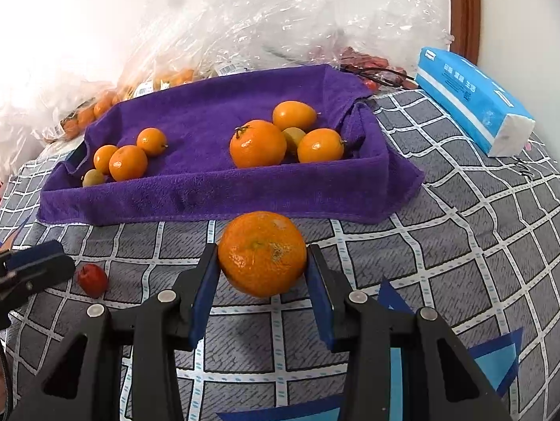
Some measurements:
Q1. Stitching this image onto the right end of a panorama, would the purple towel-lined tray at pixel [193, 182] sit nearer the stitch line than the far edge?
A1. yes

Q2. Is it true that the part of the purple towel-lined tray at pixel [193, 182] is anywhere but the left half of the image?
A2. no

